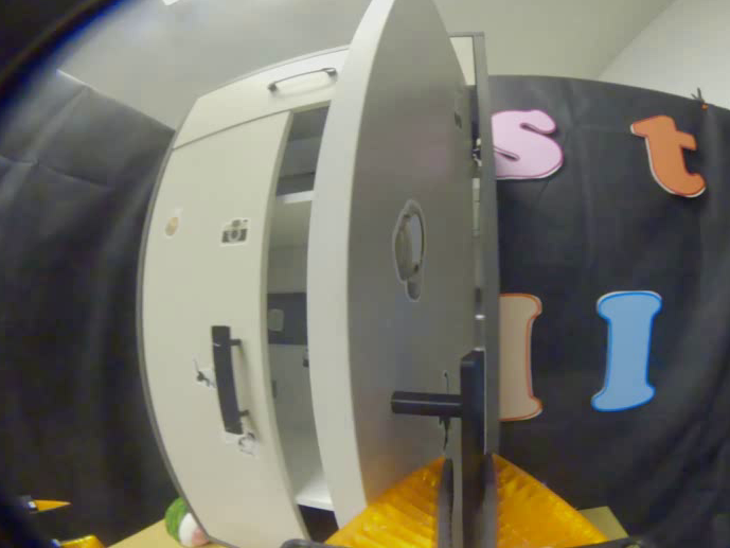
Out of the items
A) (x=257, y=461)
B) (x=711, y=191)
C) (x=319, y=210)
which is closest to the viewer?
(x=319, y=210)

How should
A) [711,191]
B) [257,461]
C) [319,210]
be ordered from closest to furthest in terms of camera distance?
1. [319,210]
2. [257,461]
3. [711,191]

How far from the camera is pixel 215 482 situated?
35.5 centimetres

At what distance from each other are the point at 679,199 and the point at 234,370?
910mm

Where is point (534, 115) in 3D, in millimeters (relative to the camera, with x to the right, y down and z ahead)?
(380, -474, 691)

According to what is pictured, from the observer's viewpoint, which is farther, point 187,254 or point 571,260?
point 571,260

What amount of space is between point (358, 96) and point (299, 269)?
1.956 feet

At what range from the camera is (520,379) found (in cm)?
61.1

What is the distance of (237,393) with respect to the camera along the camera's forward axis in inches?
14.22

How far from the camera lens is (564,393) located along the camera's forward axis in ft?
1.882

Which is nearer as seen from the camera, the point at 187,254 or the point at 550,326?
the point at 187,254

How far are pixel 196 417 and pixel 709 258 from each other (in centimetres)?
100.2

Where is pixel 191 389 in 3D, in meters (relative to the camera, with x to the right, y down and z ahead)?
(-0.234, 0.149, 0.372)

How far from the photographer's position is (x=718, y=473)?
1.113 ft

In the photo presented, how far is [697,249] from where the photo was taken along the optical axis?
0.470 metres

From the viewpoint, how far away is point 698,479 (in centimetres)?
37.2

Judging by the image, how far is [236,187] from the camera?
0.405m

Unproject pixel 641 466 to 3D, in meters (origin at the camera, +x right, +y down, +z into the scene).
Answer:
(0.614, 0.508, 0.464)

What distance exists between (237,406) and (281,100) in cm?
45.9

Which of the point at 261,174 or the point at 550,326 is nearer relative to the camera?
the point at 261,174

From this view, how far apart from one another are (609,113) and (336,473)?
948mm

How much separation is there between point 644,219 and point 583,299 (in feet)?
0.839

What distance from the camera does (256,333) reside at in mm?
366
